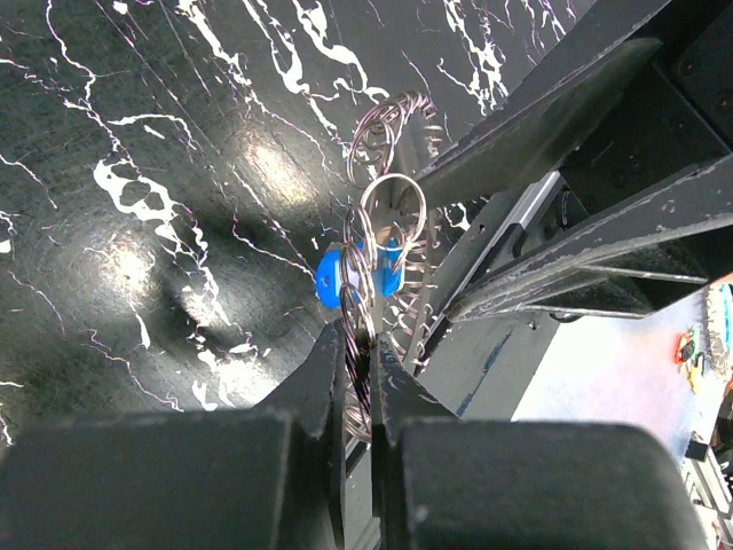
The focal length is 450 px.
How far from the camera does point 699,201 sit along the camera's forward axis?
0.352 feet

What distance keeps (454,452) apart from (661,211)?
104 millimetres

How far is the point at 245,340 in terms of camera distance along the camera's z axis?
0.269 m

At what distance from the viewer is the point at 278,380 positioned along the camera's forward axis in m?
0.282

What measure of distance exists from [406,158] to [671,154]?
85 millimetres

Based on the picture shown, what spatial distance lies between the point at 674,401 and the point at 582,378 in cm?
26.4

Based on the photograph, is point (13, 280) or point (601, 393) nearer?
point (13, 280)

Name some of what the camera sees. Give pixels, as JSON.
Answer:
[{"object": "keyring", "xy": [393, 206]}]

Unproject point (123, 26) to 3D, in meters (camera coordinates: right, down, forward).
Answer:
(-0.129, -0.133, 0.232)

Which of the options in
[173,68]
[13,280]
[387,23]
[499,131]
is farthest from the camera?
[387,23]

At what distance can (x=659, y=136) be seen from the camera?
0.470 feet

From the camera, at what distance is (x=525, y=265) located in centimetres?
12.3

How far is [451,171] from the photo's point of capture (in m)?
0.136

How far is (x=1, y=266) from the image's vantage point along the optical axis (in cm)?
20.2

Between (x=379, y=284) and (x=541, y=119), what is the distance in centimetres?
7.0

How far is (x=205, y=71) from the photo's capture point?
0.844ft

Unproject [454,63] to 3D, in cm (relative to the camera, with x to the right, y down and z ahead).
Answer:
(7.4, -18.6, 38.2)

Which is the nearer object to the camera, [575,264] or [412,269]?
[575,264]
